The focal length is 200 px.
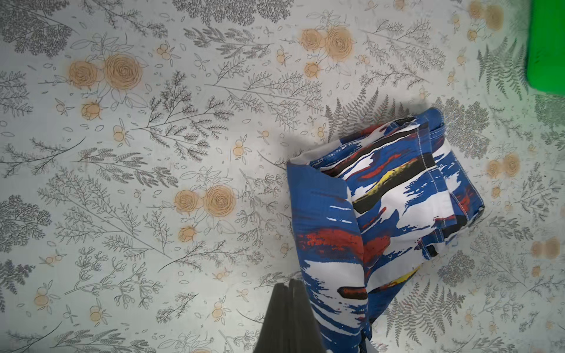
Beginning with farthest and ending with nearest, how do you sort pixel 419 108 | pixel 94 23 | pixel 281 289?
pixel 419 108 > pixel 94 23 > pixel 281 289

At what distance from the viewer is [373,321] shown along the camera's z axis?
0.291 metres

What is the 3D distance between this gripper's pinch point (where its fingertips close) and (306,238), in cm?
13.3

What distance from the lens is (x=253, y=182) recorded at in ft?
0.880

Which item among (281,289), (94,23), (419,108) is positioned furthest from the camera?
(419,108)

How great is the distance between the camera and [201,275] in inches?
10.20

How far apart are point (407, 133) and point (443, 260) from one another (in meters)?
0.218

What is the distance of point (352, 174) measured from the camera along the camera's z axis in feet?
0.872

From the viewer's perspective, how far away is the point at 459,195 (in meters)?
0.298

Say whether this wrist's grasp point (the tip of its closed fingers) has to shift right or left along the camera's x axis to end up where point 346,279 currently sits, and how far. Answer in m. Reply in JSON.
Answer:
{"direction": "right", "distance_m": 0.067}

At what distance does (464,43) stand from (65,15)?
1.807 ft

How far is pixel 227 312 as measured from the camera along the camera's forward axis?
0.267m

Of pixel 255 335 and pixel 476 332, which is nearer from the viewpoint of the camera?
pixel 255 335

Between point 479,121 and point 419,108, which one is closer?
point 419,108

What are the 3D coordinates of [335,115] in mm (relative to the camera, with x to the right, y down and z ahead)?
(72, -84, 287)

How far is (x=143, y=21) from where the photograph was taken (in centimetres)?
23.6

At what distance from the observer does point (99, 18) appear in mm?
228

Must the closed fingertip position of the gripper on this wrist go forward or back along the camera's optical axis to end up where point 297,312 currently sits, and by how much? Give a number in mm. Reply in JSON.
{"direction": "back", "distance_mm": 23}

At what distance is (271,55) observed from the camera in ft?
0.875

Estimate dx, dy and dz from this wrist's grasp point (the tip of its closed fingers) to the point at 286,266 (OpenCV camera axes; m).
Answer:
(0.000, 0.067, 0.186)

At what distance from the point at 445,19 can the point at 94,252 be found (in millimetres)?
586

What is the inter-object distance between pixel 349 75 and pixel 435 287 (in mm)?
351

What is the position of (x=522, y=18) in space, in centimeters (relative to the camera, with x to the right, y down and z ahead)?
(41.4, -26.3, 34.8)

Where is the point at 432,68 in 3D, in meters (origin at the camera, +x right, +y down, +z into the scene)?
(0.232, -0.162, 0.316)

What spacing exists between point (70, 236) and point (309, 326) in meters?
0.306

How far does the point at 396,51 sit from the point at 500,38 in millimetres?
207
